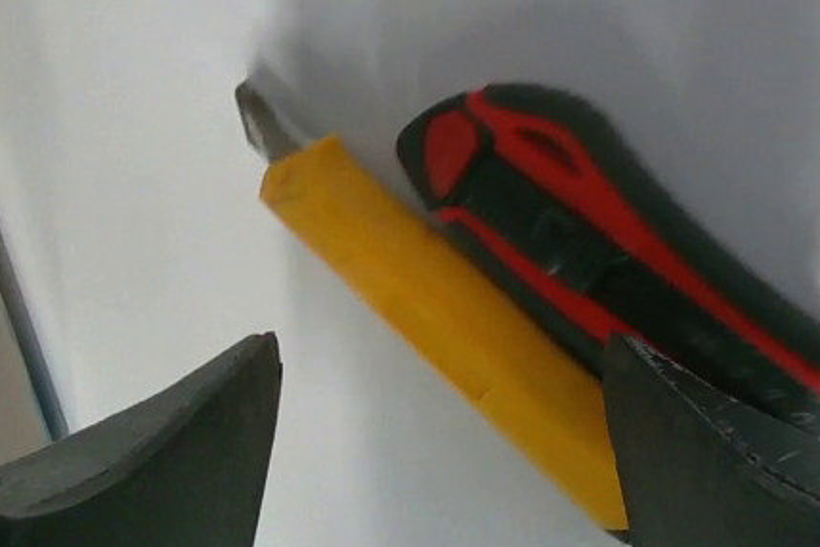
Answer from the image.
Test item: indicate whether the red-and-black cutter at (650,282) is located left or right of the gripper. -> right
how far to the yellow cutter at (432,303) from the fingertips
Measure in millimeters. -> 16
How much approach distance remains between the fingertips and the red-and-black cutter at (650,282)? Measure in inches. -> 0.3
